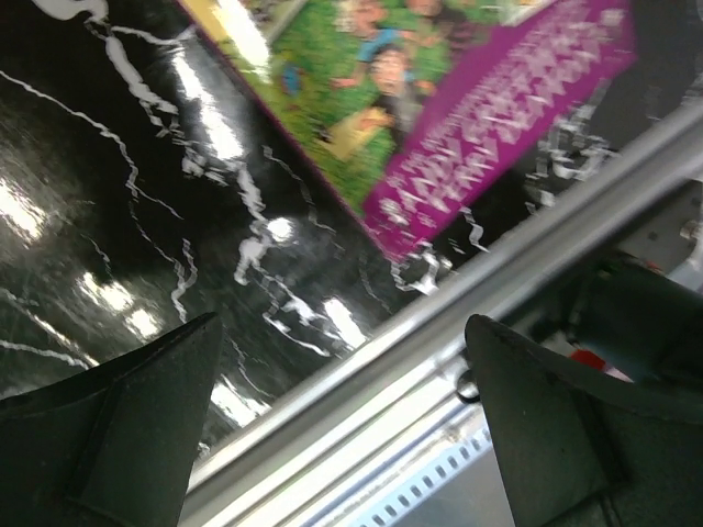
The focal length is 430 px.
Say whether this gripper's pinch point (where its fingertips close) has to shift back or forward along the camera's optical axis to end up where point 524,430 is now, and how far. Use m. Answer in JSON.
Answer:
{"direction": "back", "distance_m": 0.047}

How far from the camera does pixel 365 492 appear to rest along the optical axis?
28.3 centimetres

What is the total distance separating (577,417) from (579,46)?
0.147 metres

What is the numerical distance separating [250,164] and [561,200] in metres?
0.178

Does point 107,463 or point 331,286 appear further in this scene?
point 331,286

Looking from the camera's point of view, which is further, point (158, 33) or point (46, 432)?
point (158, 33)

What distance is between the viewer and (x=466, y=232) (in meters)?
0.221

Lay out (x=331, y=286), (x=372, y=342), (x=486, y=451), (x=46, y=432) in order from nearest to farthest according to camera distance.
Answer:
(x=46, y=432)
(x=331, y=286)
(x=372, y=342)
(x=486, y=451)

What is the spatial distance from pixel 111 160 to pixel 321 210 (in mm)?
78

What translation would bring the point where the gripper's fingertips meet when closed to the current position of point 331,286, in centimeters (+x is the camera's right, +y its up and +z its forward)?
(-0.8, 1.1, 4.9)

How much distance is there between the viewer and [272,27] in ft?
0.391

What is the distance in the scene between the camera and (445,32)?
139 millimetres

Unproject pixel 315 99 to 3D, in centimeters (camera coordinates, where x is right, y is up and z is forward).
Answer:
(-1.2, 5.3, 13.3)

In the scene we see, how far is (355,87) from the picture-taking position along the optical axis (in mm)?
136

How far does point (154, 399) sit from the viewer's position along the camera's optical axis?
9.4cm

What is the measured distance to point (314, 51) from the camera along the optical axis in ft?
0.415

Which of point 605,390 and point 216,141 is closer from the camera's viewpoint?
point 605,390

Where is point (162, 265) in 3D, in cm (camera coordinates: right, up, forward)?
(-7.2, 0.1, 16.1)

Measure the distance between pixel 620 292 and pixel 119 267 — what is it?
0.859 feet

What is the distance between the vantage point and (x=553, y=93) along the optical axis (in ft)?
0.553

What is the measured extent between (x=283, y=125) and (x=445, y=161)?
0.212 ft

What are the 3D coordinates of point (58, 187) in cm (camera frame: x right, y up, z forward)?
(-9.4, 2.6, 13.5)

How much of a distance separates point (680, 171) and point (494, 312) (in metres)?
0.161

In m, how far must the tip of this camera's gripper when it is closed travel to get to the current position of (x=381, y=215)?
0.044

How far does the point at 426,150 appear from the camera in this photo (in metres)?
0.158

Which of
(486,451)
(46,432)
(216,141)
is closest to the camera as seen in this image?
(46,432)

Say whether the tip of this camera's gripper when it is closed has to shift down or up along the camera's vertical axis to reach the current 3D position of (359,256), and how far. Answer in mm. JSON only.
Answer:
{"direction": "up", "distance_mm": 24}
